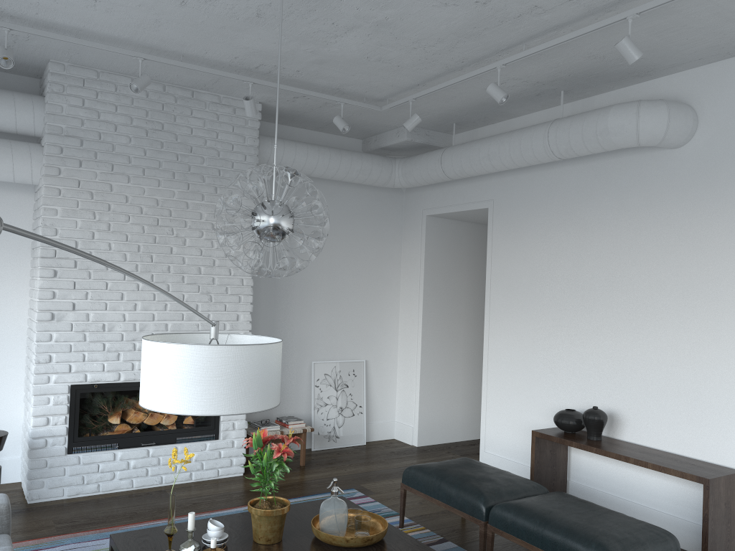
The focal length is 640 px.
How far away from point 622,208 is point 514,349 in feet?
5.10

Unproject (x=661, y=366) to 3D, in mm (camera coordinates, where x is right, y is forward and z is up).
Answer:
(2039, 4417, -635)

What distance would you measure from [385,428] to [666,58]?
14.8 feet

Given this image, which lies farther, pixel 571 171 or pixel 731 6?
pixel 571 171

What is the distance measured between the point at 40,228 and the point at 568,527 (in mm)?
4004

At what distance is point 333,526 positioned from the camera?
3094 mm

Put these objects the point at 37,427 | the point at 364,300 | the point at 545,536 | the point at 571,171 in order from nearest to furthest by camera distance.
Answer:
the point at 545,536
the point at 37,427
the point at 571,171
the point at 364,300

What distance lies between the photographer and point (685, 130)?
4240 mm

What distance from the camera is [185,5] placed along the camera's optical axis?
3.65m

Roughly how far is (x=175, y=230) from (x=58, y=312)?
106 centimetres

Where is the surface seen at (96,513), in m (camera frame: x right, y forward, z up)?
(-1.89, 4.44, -1.66)

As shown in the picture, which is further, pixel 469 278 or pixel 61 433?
pixel 469 278

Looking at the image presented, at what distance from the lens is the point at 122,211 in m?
4.90

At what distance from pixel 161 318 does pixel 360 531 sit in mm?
2674

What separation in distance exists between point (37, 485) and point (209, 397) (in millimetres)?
3599

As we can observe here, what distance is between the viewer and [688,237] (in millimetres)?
4294

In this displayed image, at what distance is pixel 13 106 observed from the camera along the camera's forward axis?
4602mm

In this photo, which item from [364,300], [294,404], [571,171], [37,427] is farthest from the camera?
[364,300]

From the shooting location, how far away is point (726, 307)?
4.06 metres

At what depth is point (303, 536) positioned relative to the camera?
3.15 meters

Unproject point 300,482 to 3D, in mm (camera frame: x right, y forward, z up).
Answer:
(-561, 5322, -1731)

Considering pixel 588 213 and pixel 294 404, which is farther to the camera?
pixel 294 404

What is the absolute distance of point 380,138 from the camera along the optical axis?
6492 mm
